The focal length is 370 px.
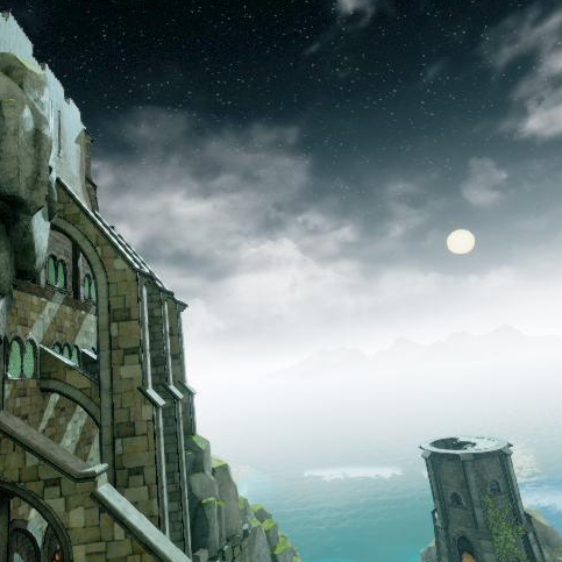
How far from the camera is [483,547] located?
2906cm

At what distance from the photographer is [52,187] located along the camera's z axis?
46.1 feet

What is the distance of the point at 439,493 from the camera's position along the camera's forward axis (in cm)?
3204

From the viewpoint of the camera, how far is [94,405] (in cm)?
1672

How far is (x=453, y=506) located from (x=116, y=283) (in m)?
31.5

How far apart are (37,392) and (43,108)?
40.9 ft

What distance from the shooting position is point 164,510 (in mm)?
15991

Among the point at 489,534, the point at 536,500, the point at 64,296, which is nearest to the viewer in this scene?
the point at 64,296

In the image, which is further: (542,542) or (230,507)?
(542,542)

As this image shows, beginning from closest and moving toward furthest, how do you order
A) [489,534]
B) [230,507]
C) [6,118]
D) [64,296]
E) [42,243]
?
[6,118]
[42,243]
[64,296]
[230,507]
[489,534]

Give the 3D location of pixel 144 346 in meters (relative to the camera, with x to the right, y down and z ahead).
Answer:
(-6.66, 3.18, 17.55)

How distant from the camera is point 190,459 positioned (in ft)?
75.7

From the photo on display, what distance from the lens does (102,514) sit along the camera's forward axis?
39.5 feet

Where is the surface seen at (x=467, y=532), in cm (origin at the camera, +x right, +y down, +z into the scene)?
(1451, 1988, 3014)

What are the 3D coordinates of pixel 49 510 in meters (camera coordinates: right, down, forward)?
(-7.84, 7.73, 11.90)

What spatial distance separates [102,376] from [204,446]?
408 inches

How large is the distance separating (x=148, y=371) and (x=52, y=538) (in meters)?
8.77

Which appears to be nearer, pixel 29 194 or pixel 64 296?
pixel 29 194

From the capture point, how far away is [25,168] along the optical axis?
11819 millimetres

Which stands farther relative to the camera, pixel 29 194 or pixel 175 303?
pixel 175 303

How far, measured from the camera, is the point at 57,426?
17884mm

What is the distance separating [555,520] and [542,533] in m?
49.2

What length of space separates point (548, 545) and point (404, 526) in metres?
47.9
